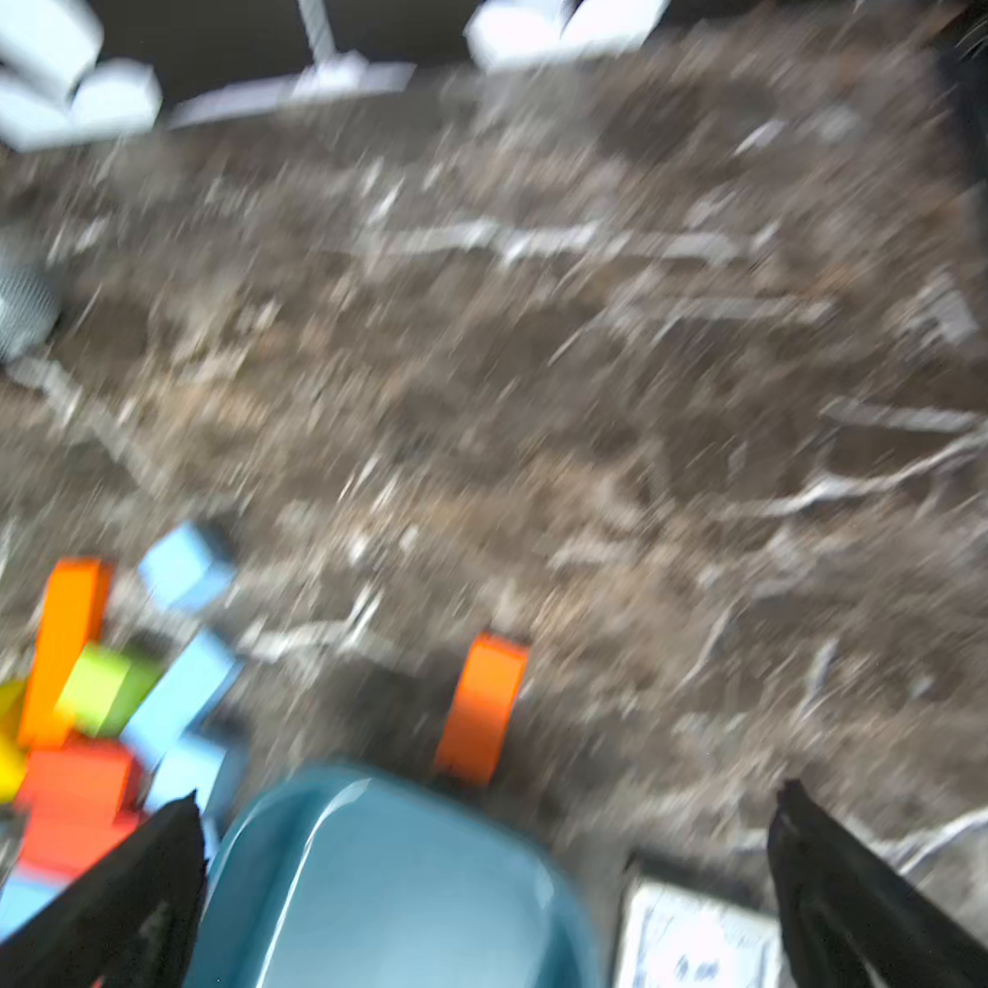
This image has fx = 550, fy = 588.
Q: Lateral offset, tool tip to the light-blue cube at 186,567? Use a full sentence.
A: The lateral shift required before the jaws line up with the light-blue cube at 186,567 is 163 millimetres to the left.
Q: Which way should I jog the tool to line it up with the orange block at 82,578, left or right? Use a full sentence.
A: For alignment with the orange block at 82,578, the direction of travel is left.
